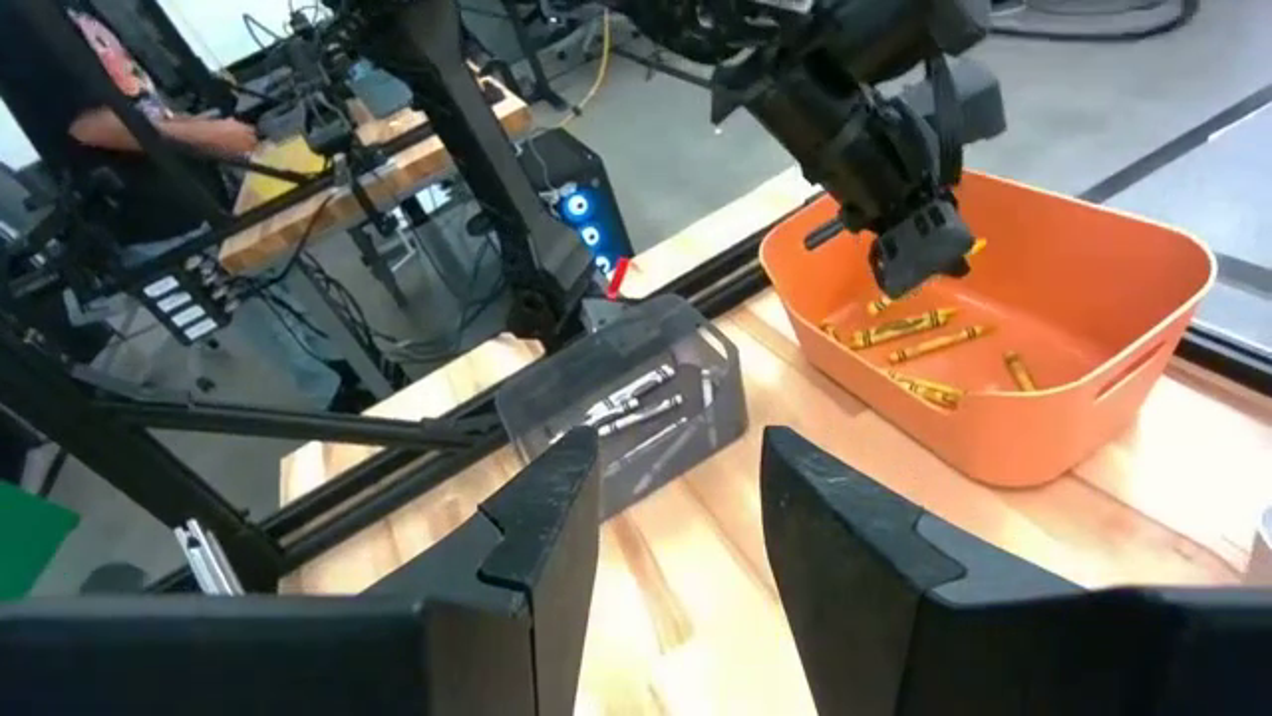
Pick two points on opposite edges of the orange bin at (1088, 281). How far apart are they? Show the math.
Actual size ≈ 20.7 cm
Opposite edges: (898, 425), (1028, 188)
Size in the image = sqrt((1028 - 898)^2 + (425 - 188)^2) = 270 px
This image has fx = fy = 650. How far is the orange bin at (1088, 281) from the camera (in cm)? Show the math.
Distance from the camera = focal length * actual size / size in the image = 650 * 20.7 / 270 = 49.8 cm
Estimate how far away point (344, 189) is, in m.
1.564
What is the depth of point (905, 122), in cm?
38.6
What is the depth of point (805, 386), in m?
0.577
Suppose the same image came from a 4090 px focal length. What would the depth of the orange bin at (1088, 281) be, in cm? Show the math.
Distance from the camera = focal length * actual size / size in the image = 4090 * 20.7 / 270 = 313.6 cm
